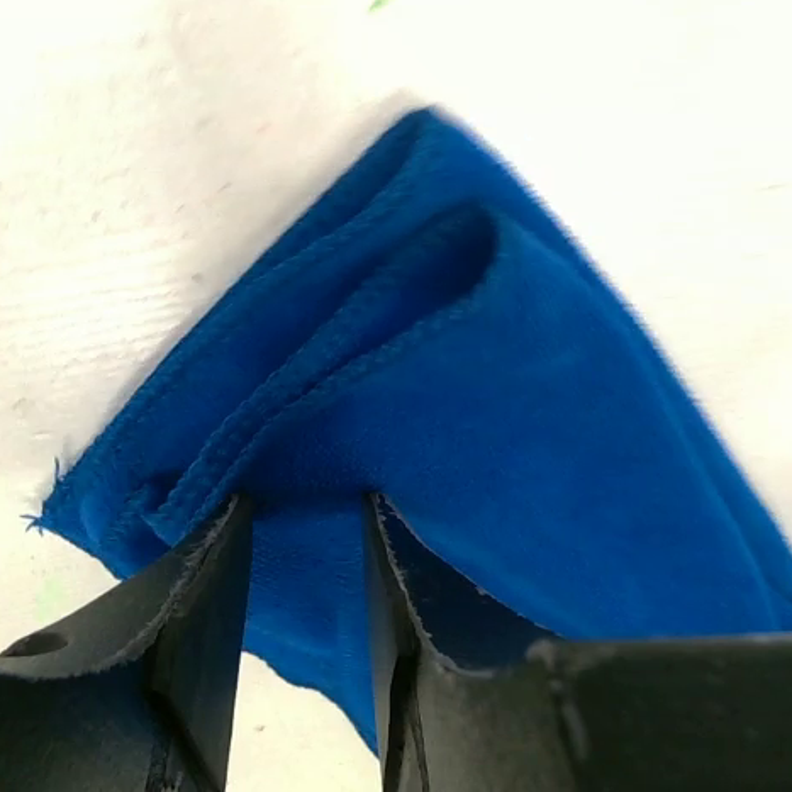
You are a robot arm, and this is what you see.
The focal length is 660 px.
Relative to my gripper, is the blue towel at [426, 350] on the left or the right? right
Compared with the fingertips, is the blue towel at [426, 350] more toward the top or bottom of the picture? top
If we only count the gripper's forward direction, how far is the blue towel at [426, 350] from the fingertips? 2.3 cm
